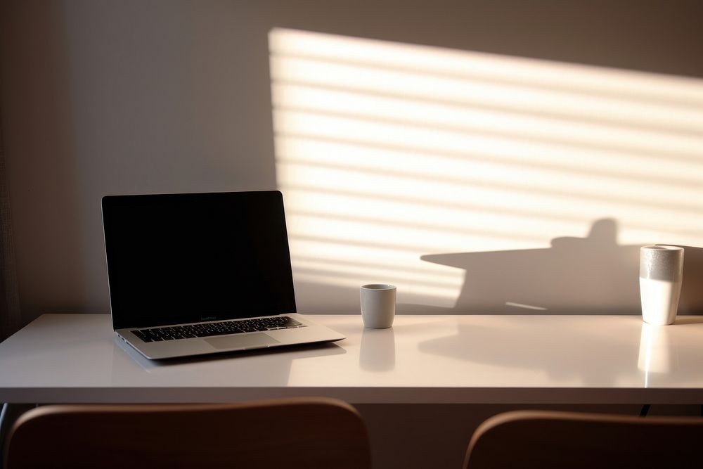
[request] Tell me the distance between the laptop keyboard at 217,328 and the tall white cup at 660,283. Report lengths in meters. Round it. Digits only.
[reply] 0.7
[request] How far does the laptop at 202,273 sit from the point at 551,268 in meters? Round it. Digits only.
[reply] 0.6
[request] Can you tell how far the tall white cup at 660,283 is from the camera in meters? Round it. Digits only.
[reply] 1.7
